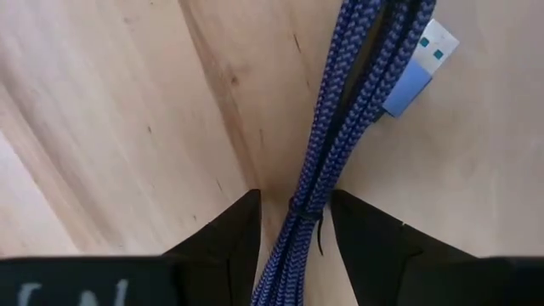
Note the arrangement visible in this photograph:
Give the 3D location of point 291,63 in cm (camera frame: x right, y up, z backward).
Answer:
(0.5, 2.9, -8.7)

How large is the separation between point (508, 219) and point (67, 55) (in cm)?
16.7

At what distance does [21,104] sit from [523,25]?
168 mm

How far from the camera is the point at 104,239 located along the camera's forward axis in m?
0.122

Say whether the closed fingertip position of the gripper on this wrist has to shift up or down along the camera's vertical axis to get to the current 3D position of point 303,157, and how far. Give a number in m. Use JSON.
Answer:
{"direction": "up", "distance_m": 0.018}

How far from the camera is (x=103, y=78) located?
95 millimetres

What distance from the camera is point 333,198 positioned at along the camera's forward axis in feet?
0.330

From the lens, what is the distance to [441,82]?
0.085 meters

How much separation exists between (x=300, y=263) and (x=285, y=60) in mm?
76

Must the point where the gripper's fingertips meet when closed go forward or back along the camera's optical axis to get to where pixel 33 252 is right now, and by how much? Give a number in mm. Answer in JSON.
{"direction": "forward", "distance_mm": 21}

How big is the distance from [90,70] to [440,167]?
0.126 metres

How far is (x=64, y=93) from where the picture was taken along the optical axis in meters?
0.099

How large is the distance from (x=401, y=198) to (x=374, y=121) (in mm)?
31

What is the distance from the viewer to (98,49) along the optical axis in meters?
0.092

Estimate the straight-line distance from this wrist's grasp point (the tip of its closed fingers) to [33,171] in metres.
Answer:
0.111

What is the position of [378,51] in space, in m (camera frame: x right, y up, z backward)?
(0.030, 0.030, -0.080)

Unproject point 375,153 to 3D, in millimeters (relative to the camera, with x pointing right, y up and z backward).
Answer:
(35, 1, -95)

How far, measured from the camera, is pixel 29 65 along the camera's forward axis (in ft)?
0.316

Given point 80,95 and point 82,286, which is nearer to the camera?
point 82,286

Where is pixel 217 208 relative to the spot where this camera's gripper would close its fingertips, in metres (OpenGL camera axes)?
(-0.033, -0.002, -0.001)

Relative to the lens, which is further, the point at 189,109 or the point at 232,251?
the point at 189,109

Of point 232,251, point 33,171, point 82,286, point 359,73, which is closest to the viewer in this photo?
point 82,286

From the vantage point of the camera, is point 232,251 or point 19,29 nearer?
point 232,251

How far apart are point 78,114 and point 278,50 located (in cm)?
7.8

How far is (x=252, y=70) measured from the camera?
3.51 inches

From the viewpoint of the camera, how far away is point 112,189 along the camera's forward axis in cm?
11.2

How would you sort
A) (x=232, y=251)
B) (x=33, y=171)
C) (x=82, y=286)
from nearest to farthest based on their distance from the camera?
(x=82, y=286) → (x=232, y=251) → (x=33, y=171)
